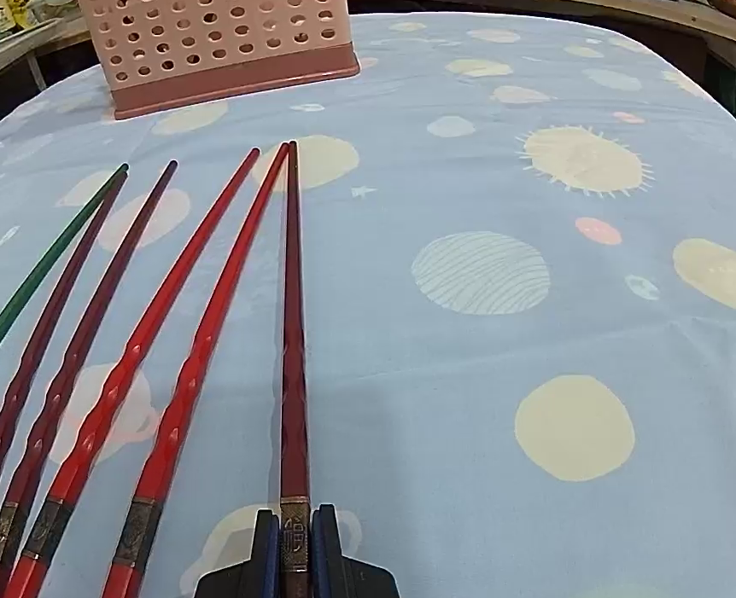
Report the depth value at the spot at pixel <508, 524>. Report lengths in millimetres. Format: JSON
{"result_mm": 118}
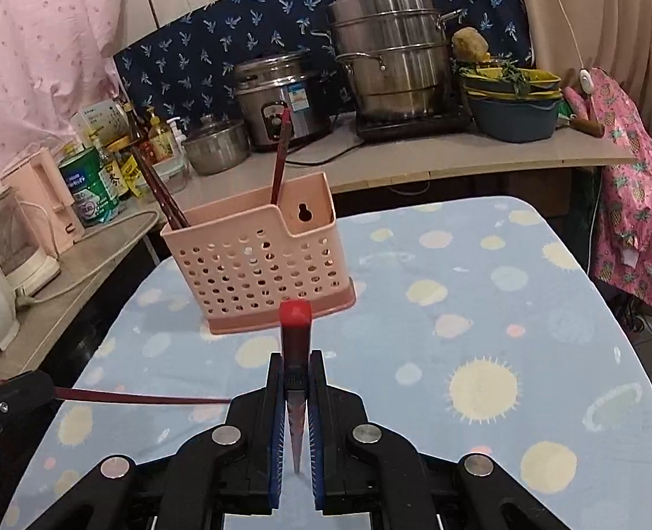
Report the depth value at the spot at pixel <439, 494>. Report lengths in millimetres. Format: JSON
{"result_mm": 59}
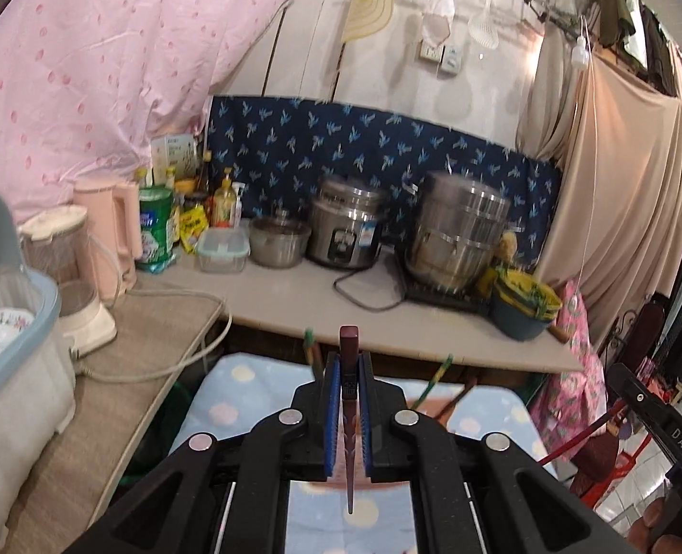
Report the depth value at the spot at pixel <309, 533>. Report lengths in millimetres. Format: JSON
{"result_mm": 273}
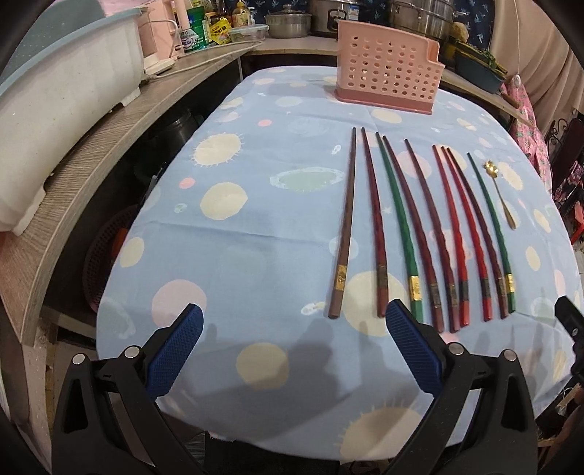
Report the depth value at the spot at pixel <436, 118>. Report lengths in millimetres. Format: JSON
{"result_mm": 305}
